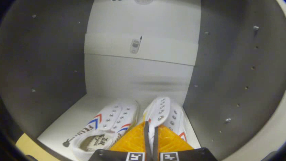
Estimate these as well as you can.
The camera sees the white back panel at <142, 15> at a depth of 27 centimeters.
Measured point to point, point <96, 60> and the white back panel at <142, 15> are 21 centimeters apart.
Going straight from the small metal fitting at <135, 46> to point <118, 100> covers 19 centimeters.
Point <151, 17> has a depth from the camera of 27 centimeters.
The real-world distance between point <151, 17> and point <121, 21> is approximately 9 centimeters.
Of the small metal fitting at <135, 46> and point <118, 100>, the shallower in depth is the small metal fitting at <135, 46>.
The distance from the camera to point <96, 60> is 32 centimeters.
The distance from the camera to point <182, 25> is 27 centimeters.
